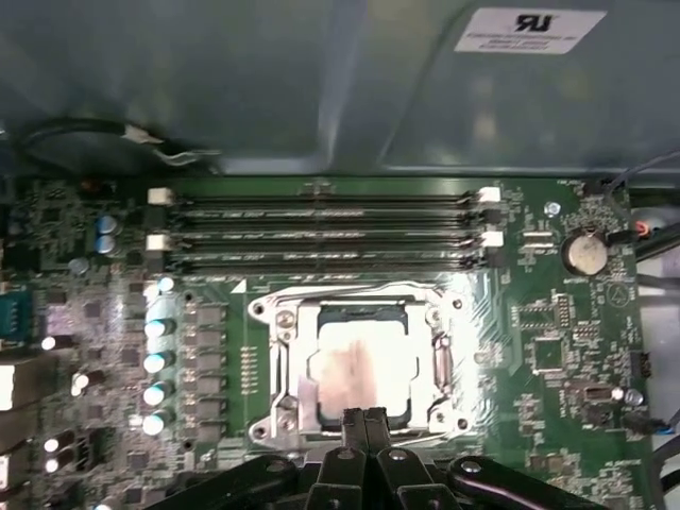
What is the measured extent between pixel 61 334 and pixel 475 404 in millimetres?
195

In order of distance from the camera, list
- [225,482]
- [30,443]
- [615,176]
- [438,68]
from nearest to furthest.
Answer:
1. [225,482]
2. [438,68]
3. [30,443]
4. [615,176]

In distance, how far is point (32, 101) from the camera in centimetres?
13.0

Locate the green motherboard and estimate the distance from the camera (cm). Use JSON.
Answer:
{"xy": [554, 352], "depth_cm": 20.7}

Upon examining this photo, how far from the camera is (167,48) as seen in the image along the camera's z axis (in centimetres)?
10.8

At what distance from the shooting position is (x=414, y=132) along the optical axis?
0.530 ft

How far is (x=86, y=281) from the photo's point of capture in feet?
0.63

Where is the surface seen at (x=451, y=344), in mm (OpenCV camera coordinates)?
(54, 40, 202)

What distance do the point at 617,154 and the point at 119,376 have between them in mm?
248

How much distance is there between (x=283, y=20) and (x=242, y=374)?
0.15 m

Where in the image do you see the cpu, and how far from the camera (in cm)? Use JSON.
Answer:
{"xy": [367, 374], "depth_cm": 19.1}

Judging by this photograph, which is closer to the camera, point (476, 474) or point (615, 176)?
point (476, 474)

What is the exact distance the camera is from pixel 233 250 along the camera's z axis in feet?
0.65

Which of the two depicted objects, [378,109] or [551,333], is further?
[551,333]

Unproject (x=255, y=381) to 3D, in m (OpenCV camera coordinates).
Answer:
(-0.038, 0.056, 0.194)

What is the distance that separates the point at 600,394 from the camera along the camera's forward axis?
0.636 feet

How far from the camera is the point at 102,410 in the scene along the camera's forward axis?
0.19m

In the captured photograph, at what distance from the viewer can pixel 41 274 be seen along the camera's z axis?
0.19 metres

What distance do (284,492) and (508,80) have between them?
0.13m
